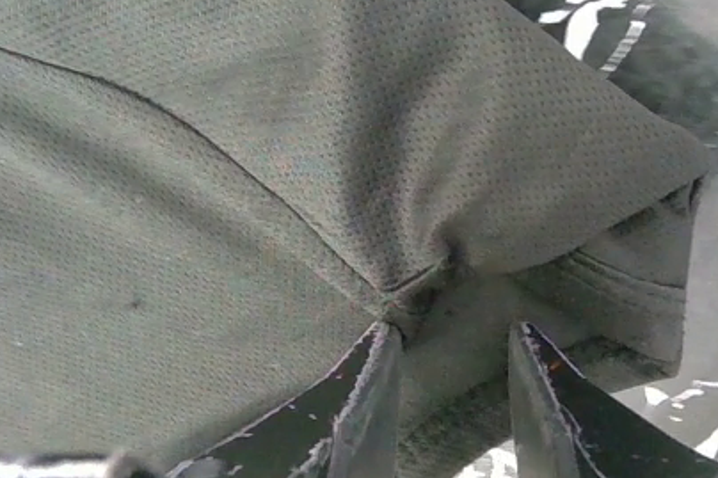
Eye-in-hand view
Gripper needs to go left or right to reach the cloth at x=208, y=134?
It's left for the cloth at x=208, y=134.

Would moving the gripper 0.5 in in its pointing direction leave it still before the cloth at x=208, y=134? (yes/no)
Yes

